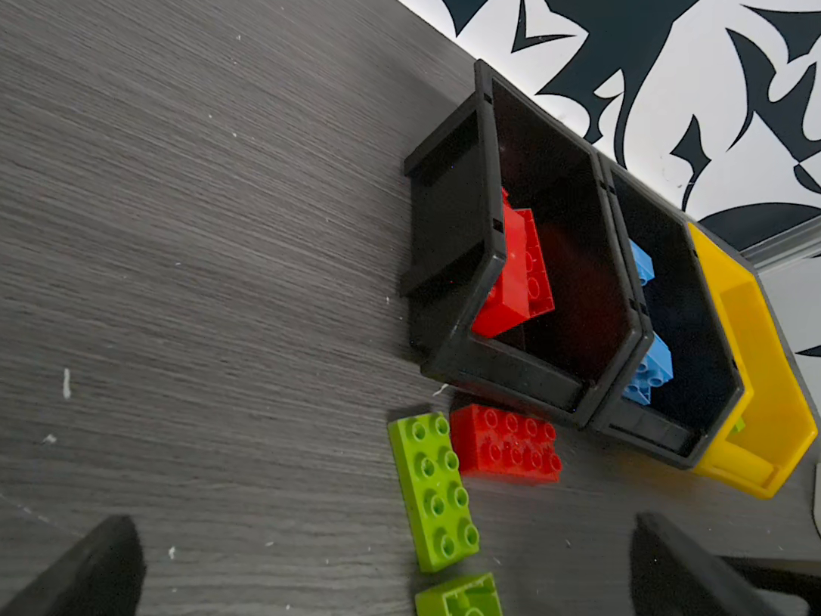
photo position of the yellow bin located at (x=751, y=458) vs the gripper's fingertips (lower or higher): higher
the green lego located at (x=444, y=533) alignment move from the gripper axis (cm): right by 3; down by 13
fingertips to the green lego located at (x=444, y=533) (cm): 16
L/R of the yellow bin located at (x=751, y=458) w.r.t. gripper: right
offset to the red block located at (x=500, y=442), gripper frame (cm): right by 7; down by 12; forward by 14
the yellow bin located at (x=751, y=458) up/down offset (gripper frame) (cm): down by 22
